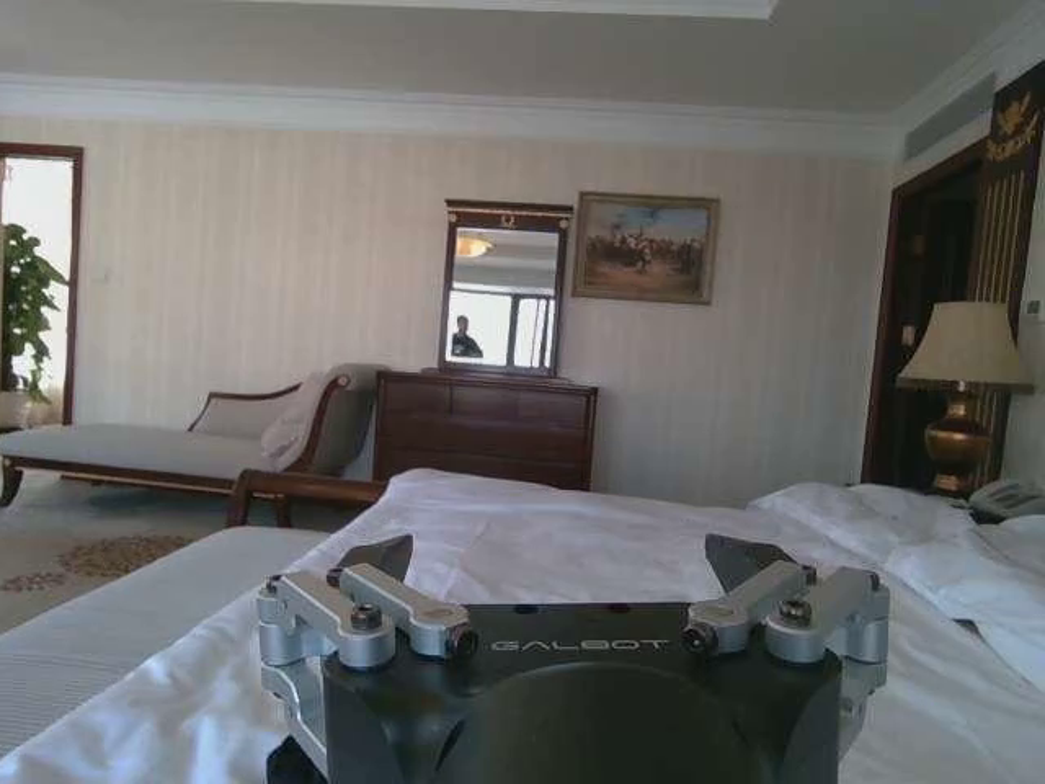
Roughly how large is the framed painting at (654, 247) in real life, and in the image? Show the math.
Physical size: about 78.9 cm
Endpoints: (577, 243), (714, 251)
Apparent size = sqrt((714 - 577)^2 + (251 - 243)^2) = 137 px
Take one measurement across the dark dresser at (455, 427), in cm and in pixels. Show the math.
Physical size: about 115.5 cm
Endpoints: (375, 424), (594, 434)
Apparent size = sqrt((594 - 375)^2 + (434 - 424)^2) = 219 px
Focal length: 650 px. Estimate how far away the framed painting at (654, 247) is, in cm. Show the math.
Distance from the camera = focal length * physical size / apparent size = 650 * 78.9 / 137 = 374.3 cm
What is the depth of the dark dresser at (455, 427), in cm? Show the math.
Distance from the camera = focal length * physical size / apparent size = 650 * 115.5 / 219 = 342.8 cm
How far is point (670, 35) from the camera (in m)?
2.891
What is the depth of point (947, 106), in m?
3.086
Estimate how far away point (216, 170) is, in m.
3.908
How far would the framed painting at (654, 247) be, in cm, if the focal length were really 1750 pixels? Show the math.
Distance from the camera = focal length * physical size / apparent size = 1750 * 78.9 / 137 = 1007.8 cm
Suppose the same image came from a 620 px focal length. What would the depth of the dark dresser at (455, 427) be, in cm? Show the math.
Distance from the camera = focal length * physical size / apparent size = 620 * 115.5 / 219 = 327.0 cm
